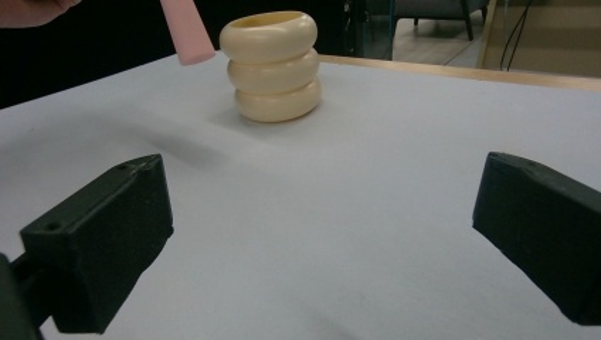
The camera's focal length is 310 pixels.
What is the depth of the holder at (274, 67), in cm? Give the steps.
Actual span ≈ 9.8 cm
Edges: (227, 73), (318, 61)
Apparent span = √((318 − 227)² + (73 − 61)²) = 92 px
Distance = focal length × actual span / apparent span = 310 × 9.8 / 92 = 33.0 cm
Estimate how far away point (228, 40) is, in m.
0.30
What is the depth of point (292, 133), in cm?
31.8
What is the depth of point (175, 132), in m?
0.35
